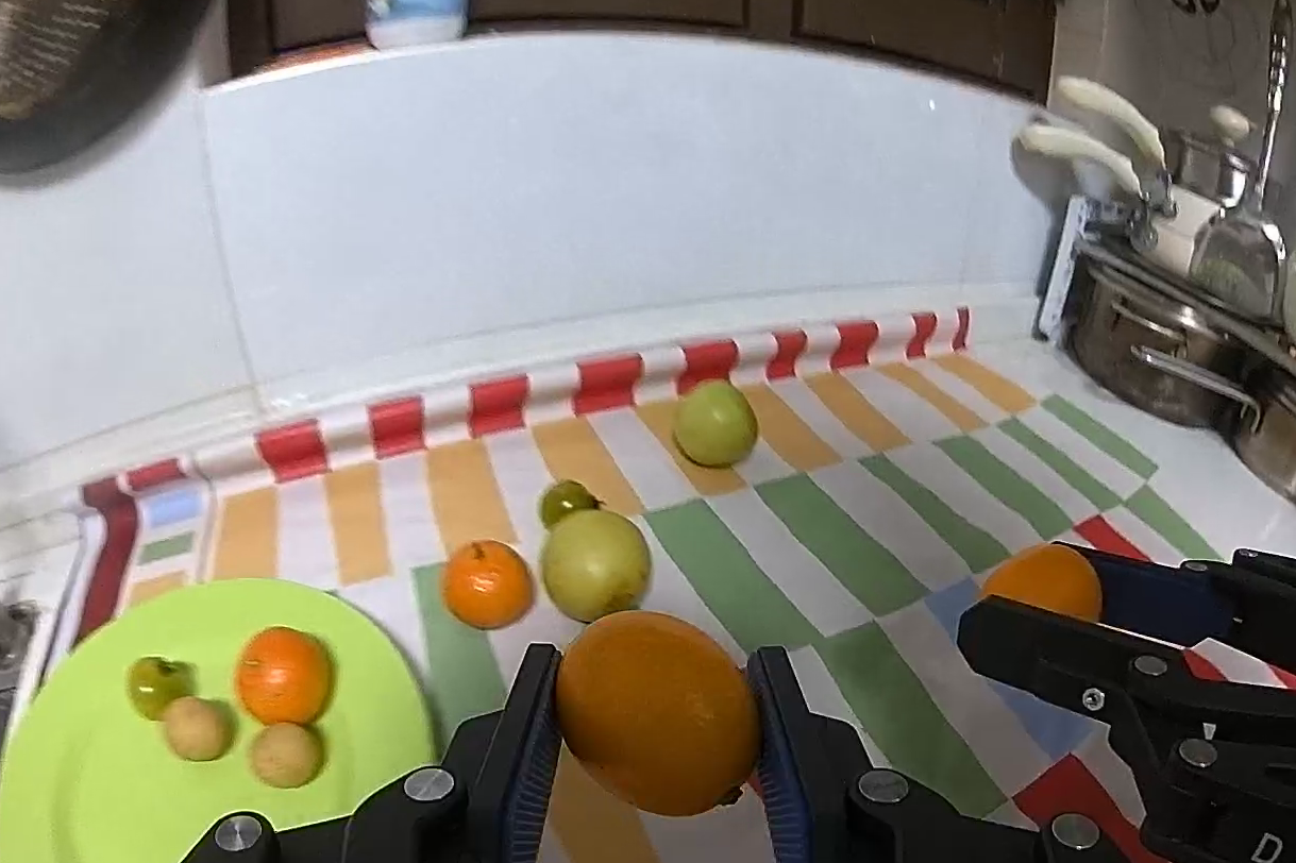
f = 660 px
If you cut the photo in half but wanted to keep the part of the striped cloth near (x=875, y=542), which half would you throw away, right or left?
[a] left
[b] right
a
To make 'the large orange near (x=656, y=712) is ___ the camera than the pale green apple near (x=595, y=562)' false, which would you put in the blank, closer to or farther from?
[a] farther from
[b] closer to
a
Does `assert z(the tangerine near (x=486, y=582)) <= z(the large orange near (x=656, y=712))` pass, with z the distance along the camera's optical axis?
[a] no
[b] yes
a
